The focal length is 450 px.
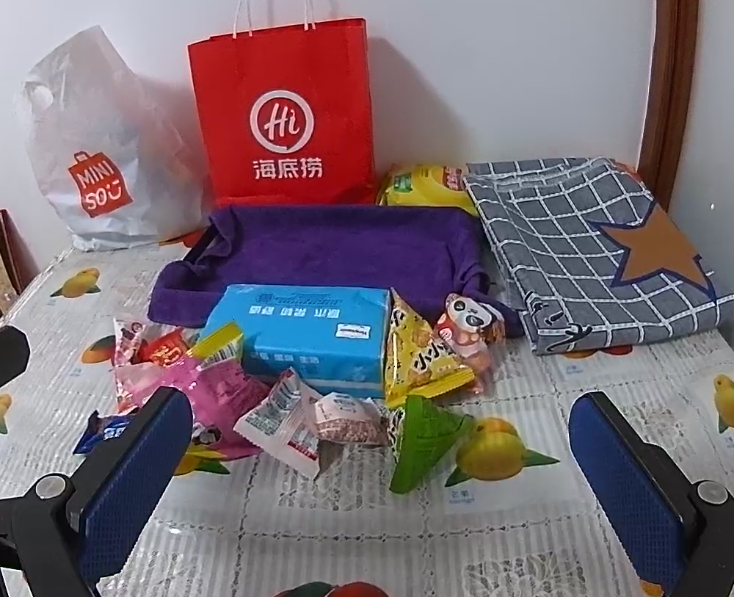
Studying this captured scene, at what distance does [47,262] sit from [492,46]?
97.6 cm

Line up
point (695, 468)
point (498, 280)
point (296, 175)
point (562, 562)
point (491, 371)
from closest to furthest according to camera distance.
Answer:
point (562, 562), point (695, 468), point (491, 371), point (498, 280), point (296, 175)

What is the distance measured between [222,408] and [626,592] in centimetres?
30.7

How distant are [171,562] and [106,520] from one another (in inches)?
9.76

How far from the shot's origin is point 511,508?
27.7cm

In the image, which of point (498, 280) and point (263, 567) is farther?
point (498, 280)

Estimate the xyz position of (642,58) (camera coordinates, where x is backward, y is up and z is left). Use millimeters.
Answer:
(-547, 375, -441)

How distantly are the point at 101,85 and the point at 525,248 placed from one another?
55.2 centimetres

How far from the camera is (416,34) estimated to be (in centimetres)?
56.0

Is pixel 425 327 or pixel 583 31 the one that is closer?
pixel 425 327

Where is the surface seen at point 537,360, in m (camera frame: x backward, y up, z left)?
(-0.398, -0.059, -0.158)

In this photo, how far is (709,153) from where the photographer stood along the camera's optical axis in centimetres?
50.5

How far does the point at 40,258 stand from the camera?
81.4 cm

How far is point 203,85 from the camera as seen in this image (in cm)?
50.8

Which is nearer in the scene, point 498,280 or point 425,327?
point 425,327

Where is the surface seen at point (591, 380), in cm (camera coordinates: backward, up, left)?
(-36.6, -7.7, -19.9)

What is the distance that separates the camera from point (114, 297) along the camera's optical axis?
0.509 m

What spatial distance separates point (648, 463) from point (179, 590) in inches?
11.47

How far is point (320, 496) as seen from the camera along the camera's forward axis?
298 millimetres

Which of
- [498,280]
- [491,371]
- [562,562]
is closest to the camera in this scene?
[562,562]

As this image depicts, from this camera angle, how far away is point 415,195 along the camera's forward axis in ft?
1.982

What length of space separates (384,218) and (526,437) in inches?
13.83

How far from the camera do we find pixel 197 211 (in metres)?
0.625
